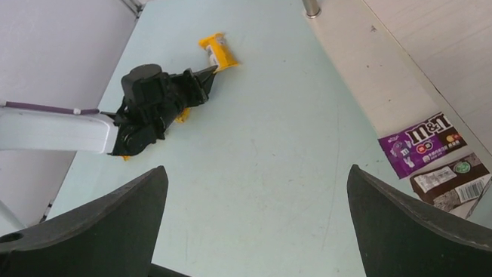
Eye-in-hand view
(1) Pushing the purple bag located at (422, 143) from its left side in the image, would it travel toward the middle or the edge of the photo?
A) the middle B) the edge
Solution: B
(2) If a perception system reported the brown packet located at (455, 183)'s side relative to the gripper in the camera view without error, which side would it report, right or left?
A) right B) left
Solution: A
